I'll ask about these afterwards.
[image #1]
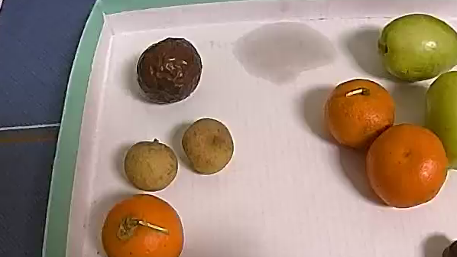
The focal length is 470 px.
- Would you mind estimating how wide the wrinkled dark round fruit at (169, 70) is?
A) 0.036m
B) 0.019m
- A)
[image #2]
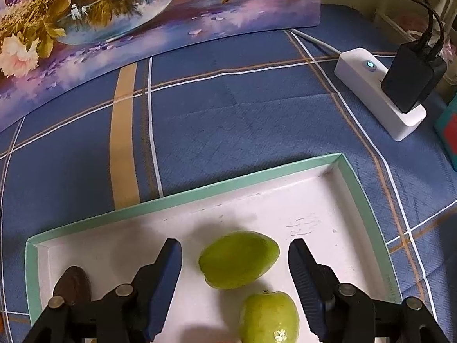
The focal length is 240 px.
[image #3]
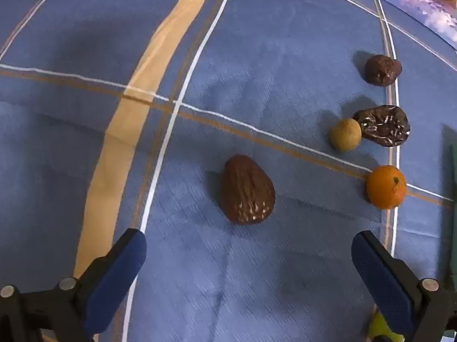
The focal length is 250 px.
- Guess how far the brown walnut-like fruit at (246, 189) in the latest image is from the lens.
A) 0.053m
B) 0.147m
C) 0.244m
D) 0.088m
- B)
